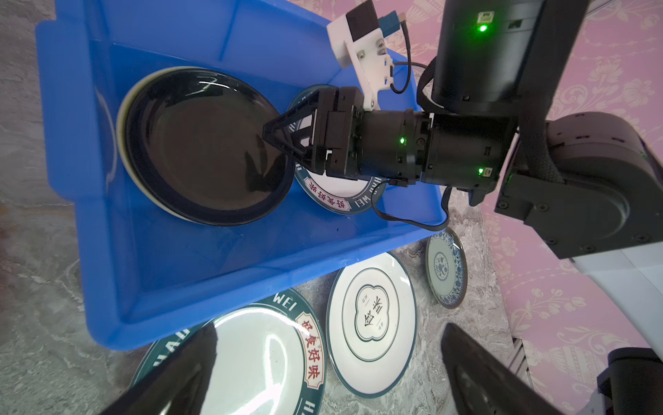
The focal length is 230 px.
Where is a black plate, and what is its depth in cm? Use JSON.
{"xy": [200, 144], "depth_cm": 22.7}
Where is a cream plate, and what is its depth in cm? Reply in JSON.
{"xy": [120, 125], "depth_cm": 18.7}
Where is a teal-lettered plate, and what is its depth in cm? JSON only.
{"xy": [337, 190], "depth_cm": 32.9}
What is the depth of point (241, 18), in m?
0.218
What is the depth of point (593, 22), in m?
0.505
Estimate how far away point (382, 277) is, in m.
0.367
